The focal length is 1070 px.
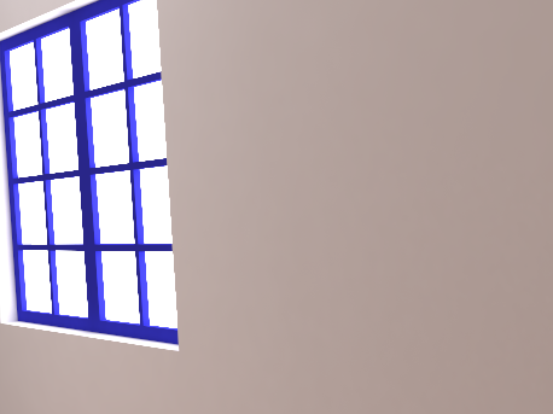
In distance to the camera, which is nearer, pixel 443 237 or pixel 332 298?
pixel 443 237

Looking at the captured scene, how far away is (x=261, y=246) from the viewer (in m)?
3.52

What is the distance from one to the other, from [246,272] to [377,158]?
748 mm

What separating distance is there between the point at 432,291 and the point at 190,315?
1.23 m

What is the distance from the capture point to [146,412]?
4.19 meters

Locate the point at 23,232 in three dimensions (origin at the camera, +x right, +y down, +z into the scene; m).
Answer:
(-1.30, 0.13, 5.43)

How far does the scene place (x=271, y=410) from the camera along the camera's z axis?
3.53 m

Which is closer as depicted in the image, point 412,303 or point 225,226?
point 412,303

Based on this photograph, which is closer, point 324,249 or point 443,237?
point 443,237

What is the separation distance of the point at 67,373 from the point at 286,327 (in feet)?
5.49

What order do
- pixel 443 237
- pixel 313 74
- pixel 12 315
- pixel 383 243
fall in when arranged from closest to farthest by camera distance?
pixel 443 237, pixel 383 243, pixel 313 74, pixel 12 315

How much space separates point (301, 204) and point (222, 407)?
2.84 feet

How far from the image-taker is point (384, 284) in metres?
3.07

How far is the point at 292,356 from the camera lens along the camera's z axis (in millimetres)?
3419

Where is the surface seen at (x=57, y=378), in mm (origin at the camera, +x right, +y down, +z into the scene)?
(-1004, 787, 4835)

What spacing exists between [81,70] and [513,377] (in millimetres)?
2646

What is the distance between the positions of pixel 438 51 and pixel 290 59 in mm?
626

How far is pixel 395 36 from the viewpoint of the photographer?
9.76 ft

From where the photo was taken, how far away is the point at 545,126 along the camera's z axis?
2.60 meters

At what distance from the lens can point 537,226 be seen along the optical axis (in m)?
2.63

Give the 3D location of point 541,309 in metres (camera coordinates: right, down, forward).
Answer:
(0.63, 0.25, 2.63)

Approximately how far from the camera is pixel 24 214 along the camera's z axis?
5433 mm

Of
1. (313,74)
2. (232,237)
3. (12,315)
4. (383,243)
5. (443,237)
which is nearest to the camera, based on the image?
(443,237)
